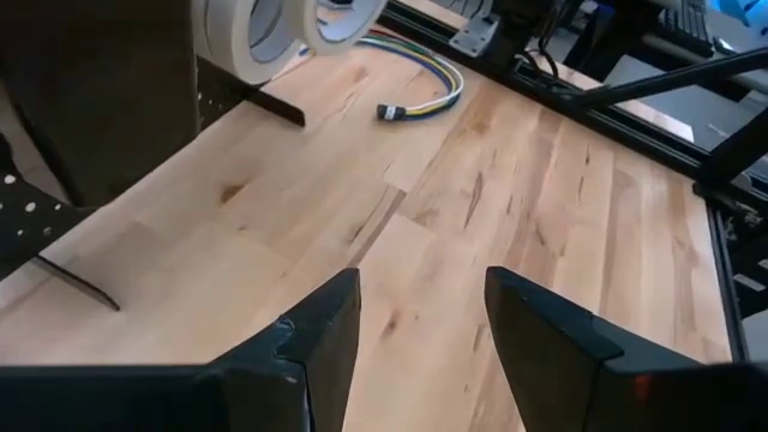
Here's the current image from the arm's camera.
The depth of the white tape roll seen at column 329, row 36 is 27.4 centimetres.
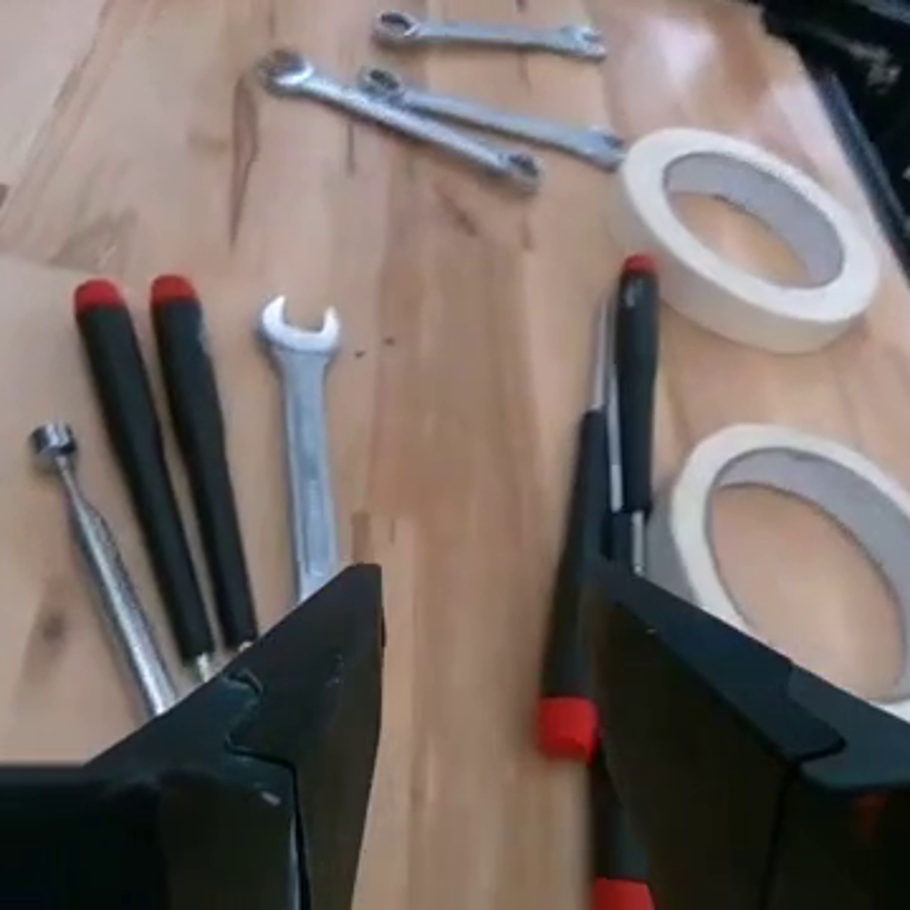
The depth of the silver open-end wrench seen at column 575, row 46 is 40.9 centimetres.
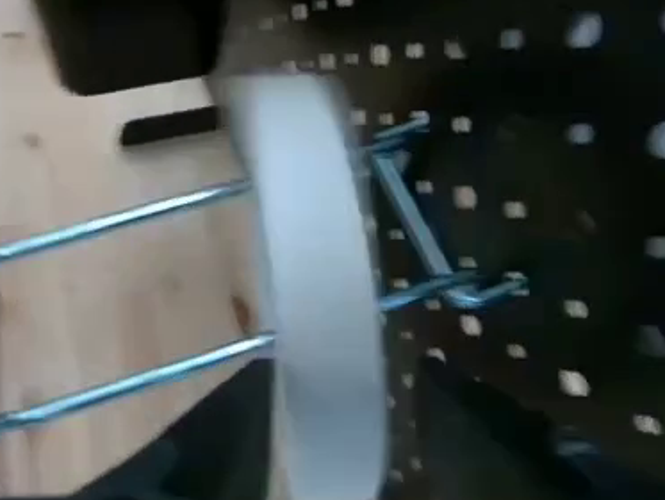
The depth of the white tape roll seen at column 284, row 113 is 10.6 centimetres.
